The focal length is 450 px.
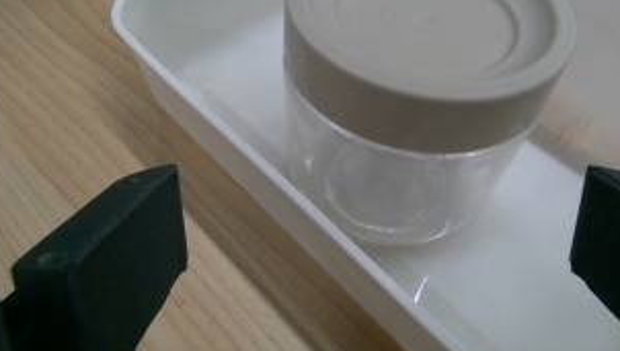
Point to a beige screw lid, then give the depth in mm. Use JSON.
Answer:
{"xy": [421, 68], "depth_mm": 106}

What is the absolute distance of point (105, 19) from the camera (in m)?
0.252

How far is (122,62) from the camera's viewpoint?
0.232m

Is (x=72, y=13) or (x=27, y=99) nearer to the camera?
(x=27, y=99)

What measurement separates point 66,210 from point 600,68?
8.76 inches

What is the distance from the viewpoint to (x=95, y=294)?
0.214 feet

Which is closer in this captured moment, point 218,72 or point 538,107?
point 538,107

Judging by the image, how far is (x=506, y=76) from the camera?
0.099 metres

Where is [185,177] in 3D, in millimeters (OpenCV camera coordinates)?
(-52, 1, 192)

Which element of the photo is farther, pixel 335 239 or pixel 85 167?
pixel 85 167

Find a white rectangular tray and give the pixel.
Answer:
(214,109)

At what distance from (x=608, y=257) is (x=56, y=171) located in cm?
19.9

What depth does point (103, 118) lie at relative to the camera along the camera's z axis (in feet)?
0.690

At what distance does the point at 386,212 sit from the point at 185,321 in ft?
0.259

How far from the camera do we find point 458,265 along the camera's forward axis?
16.8 centimetres

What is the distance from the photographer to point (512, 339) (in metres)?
0.153

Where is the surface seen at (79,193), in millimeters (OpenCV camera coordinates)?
(-94, 7, 187)

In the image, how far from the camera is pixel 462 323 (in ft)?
0.513

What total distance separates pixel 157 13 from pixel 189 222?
9.3 cm
